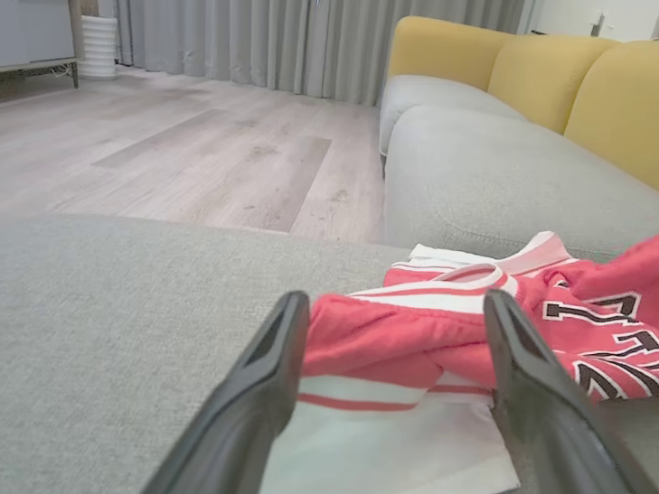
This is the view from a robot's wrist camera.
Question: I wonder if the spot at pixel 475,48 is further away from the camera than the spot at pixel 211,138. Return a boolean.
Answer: True

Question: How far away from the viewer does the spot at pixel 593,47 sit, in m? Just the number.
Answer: 1.46

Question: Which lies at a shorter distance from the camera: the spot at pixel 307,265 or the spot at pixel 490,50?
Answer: spot at pixel 307,265

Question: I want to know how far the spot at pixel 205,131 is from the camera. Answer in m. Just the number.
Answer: 2.18

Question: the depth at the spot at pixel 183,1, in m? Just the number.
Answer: 3.39

